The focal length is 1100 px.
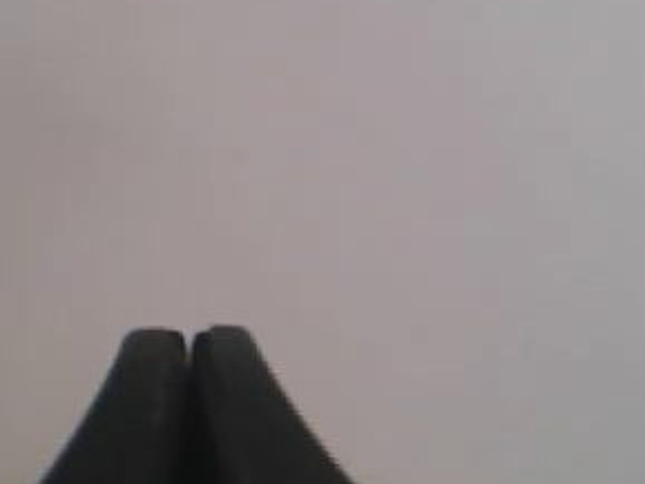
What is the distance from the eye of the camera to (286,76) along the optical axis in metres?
0.868

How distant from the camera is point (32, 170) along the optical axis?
88.7cm

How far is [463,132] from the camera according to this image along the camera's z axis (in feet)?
2.883

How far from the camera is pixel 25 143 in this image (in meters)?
0.881

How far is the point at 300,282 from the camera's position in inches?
35.79

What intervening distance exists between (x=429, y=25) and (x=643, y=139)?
0.182 m

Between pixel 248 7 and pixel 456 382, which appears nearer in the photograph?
pixel 248 7

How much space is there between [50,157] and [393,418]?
0.351 m

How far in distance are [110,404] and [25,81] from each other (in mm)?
815

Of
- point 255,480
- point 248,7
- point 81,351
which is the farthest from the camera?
point 81,351

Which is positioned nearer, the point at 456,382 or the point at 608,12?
the point at 608,12

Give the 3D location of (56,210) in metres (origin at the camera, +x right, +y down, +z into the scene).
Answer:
(-0.219, -0.024, 0.895)

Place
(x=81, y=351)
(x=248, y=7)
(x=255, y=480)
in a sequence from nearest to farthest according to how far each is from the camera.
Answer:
(x=255, y=480)
(x=248, y=7)
(x=81, y=351)

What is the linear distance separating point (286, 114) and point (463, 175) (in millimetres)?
145

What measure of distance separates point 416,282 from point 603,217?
151 millimetres

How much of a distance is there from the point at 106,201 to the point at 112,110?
0.251 feet

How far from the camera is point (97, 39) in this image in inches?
33.85

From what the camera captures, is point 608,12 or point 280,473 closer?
point 280,473

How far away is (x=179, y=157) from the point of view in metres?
0.884

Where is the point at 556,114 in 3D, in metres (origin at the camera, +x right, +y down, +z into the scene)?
(0.179, -0.099, 0.875)

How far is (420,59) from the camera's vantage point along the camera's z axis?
0.864 metres

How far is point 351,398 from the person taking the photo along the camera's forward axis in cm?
93.2

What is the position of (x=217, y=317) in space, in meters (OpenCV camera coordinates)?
(-0.086, 0.063, 0.917)
